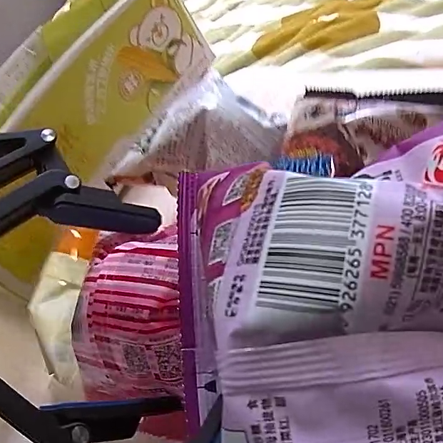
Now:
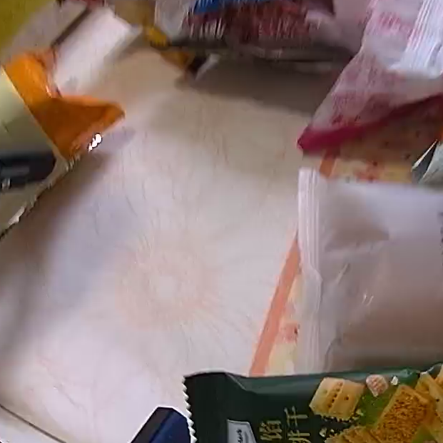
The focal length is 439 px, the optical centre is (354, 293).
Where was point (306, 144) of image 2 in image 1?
hidden
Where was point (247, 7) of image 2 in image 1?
hidden
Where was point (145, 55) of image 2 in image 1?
hidden
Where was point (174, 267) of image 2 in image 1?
out of view
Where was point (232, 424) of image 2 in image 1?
out of view
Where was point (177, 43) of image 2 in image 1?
hidden
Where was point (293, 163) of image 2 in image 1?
hidden
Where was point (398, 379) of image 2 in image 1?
out of view
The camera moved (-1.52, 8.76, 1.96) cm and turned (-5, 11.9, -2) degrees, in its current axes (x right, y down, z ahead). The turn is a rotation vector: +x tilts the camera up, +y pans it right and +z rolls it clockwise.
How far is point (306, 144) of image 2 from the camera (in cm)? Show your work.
Same point in image 1: hidden, so can't triangulate
Estimated depth ~ 19.0 cm
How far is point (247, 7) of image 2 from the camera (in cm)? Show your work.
Same point in image 1: hidden, so can't triangulate
Estimated depth ~ 16.8 cm
